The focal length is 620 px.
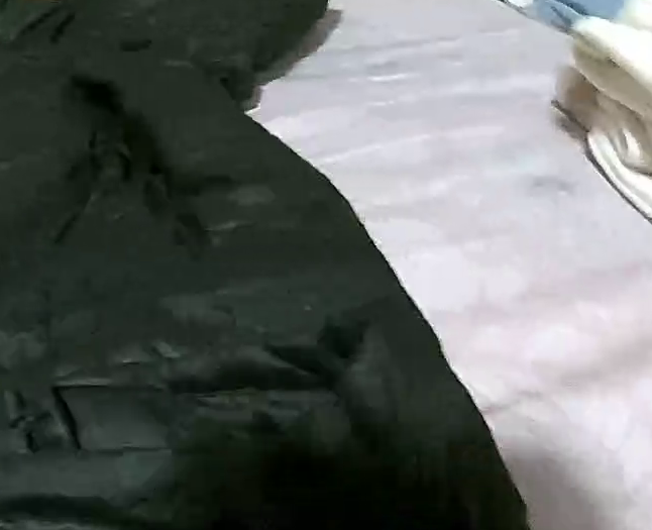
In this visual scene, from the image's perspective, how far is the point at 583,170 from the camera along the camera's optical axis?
25.7 cm

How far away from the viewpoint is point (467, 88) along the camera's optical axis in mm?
324

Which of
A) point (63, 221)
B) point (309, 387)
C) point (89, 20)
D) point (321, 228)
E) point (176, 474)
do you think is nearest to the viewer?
point (176, 474)

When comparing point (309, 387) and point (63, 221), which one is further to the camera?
point (63, 221)

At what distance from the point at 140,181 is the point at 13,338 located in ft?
0.31

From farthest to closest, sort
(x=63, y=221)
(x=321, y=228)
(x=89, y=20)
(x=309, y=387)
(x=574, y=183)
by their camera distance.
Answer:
(x=89, y=20) > (x=574, y=183) > (x=63, y=221) > (x=321, y=228) > (x=309, y=387)

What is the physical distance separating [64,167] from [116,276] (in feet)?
0.33

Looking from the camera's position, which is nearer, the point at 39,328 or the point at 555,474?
the point at 555,474

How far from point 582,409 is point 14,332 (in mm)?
157

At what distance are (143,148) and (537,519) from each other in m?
0.20

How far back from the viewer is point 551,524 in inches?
4.89

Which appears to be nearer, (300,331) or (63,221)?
(300,331)

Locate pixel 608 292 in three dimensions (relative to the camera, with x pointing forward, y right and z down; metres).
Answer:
(0.194, 0.095, 0.005)

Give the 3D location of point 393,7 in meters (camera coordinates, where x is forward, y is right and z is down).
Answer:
(0.449, 0.059, -0.199)

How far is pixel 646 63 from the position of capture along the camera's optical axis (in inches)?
8.03

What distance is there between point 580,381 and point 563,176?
11.9cm

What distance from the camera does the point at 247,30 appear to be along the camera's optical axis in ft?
1.07

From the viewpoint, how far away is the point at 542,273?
20.0 centimetres

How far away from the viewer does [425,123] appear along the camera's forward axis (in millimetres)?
288

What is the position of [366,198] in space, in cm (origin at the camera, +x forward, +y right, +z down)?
(23.5, 1.6, -2.5)

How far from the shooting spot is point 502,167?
0.840ft

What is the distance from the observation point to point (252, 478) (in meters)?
0.11
